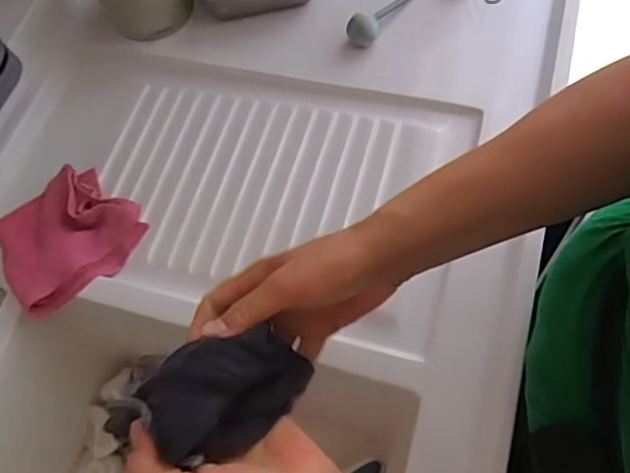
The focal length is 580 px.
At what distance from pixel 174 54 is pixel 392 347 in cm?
39.5

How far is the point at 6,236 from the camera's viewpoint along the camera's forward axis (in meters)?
0.577

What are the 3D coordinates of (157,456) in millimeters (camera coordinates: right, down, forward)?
(-81, 114, 308)

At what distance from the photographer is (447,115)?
563mm

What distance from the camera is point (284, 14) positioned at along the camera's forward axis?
64.2 centimetres

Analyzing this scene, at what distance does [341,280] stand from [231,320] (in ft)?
0.233

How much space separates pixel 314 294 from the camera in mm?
361

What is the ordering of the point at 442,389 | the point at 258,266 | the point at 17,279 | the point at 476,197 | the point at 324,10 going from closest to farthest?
1. the point at 476,197
2. the point at 258,266
3. the point at 442,389
4. the point at 17,279
5. the point at 324,10

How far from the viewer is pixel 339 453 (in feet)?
2.004

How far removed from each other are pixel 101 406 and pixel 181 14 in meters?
0.430

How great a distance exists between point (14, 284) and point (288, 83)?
0.323 metres

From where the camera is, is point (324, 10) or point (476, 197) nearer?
point (476, 197)

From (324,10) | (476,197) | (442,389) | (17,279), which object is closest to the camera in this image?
(476,197)

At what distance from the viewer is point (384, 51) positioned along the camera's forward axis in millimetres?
668

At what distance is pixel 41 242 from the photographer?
55.7 cm

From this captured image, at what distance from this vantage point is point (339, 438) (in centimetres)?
61.4

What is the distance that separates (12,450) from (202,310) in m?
0.314

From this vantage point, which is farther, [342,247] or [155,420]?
[342,247]

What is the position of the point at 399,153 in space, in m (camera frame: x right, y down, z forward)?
(0.085, -0.083, 0.571)

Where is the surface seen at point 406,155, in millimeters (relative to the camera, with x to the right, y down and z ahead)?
(92, -82, 571)

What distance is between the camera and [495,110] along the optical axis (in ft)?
2.233

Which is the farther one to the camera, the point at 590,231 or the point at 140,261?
the point at 140,261

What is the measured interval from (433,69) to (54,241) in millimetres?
447
